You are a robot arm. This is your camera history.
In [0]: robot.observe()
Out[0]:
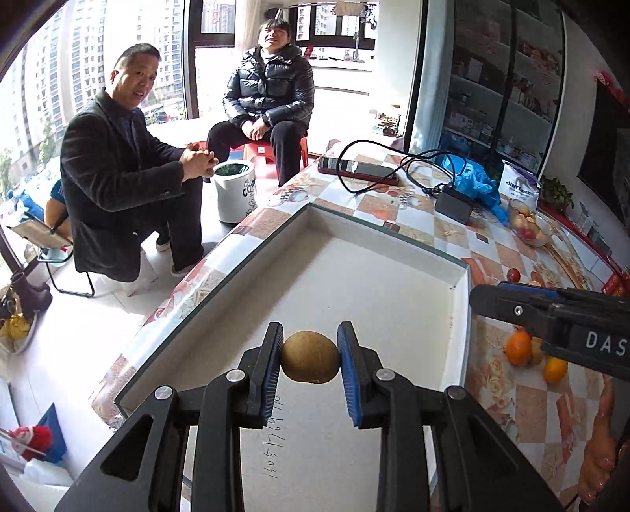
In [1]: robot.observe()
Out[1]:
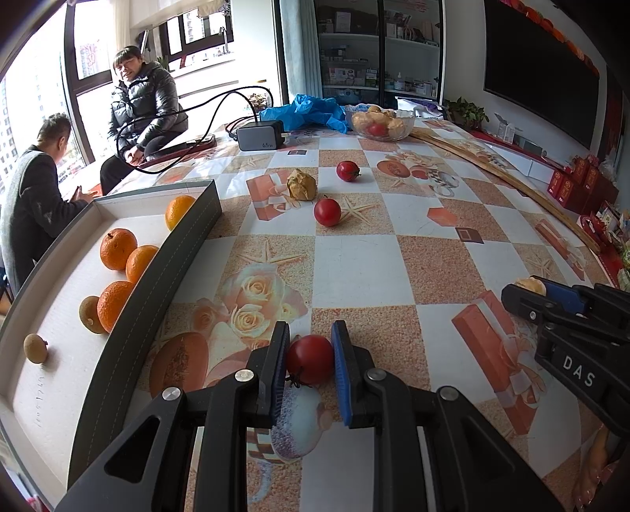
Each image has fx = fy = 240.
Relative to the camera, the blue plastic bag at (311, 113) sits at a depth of 15 inches.
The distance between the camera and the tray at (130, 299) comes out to 4 inches.
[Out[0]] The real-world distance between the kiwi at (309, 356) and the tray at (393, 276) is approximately 8 inches.
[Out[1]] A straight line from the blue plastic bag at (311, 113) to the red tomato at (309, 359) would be 17 inches long.
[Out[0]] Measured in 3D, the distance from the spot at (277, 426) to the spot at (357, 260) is 8 inches.
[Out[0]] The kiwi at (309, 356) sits 4 inches from the camera.
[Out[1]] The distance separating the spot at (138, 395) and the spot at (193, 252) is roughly 5 inches.
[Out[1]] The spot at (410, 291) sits 6 inches from the camera.
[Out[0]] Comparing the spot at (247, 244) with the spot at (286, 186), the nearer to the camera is the spot at (247, 244).
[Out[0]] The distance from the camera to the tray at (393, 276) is 10 inches.
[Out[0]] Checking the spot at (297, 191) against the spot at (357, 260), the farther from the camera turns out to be the spot at (297, 191).
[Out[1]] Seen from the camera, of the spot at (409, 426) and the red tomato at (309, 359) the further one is the red tomato at (309, 359).
